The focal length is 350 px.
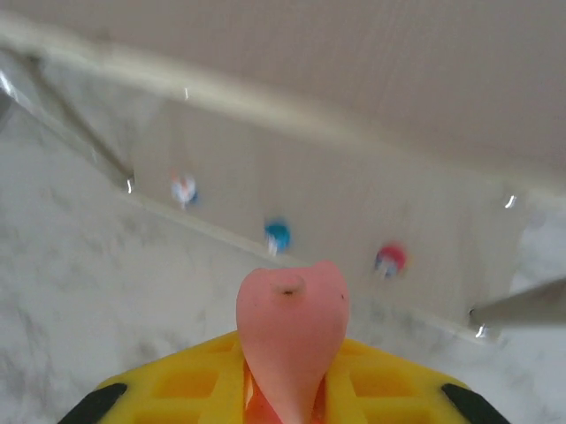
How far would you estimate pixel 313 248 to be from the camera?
1.340ft

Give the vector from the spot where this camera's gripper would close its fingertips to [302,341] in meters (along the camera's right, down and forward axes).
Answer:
(0.004, -0.009, -0.018)

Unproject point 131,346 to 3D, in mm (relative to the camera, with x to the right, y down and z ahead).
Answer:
(-196, 171, 447)

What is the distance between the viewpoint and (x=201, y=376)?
0.07m

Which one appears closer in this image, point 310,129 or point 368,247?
point 310,129

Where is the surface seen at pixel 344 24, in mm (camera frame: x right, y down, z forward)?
(27, -85, 153)

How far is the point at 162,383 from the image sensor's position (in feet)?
0.22

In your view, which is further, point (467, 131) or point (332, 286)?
point (467, 131)

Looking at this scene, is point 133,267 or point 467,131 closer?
point 467,131

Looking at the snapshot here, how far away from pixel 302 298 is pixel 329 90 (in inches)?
3.68

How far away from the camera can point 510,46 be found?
141 millimetres

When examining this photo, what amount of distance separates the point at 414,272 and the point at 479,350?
0.438 ft

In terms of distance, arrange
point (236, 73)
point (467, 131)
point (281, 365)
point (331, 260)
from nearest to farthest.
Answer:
point (281, 365)
point (467, 131)
point (236, 73)
point (331, 260)

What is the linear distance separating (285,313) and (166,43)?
0.14 metres

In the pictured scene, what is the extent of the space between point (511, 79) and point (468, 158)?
0.04m

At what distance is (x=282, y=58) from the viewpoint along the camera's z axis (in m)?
0.15

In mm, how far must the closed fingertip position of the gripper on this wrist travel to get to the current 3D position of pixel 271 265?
380

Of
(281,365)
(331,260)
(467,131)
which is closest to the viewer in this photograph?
(281,365)

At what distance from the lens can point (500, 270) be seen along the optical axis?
0.38 m

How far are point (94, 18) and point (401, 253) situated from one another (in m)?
0.32

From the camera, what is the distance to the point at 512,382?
1.305 feet

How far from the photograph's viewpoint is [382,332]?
0.43 m

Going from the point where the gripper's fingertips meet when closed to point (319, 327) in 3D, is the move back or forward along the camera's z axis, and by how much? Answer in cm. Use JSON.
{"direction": "back", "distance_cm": 1.7}

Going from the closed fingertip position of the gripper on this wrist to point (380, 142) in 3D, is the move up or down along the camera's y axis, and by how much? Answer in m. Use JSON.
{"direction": "up", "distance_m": 0.064}

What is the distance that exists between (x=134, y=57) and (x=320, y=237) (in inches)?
11.67

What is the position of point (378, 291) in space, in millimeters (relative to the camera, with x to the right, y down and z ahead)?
(106, 84, 385)

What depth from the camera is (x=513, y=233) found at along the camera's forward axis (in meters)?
0.40
